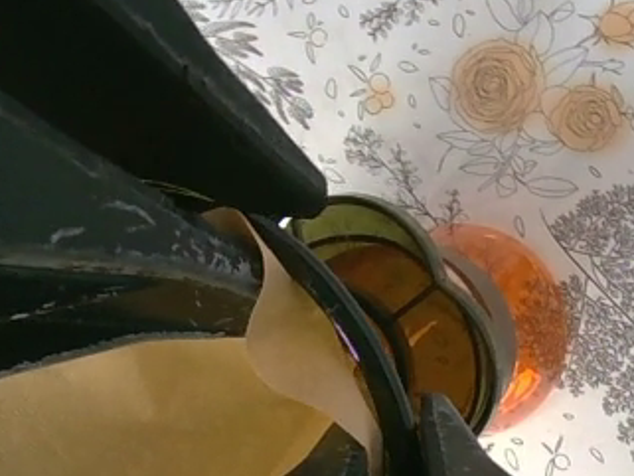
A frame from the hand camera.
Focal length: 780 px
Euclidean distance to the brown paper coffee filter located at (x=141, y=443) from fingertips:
4.7 cm
